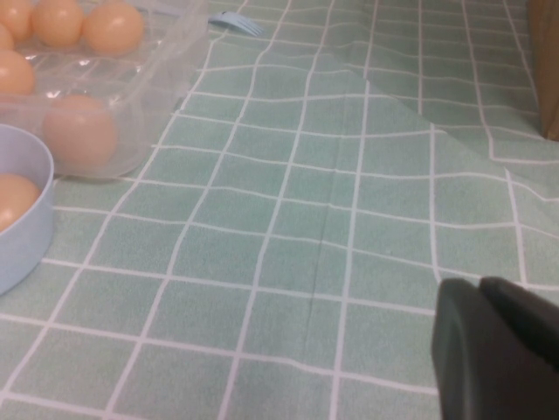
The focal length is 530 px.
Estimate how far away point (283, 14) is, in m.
0.556
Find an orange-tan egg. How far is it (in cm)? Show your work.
Location: (113, 26)
Edge pixels: (83, 28), (143, 28)
Apparent span = 143 - 83 = 60 px
Actual span ≈ 4.8 cm
Depth = focal length × actual span / apparent span = 530 × 4.8 / 60 = 42.4 cm
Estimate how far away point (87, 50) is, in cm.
44.6
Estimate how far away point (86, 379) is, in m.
0.239
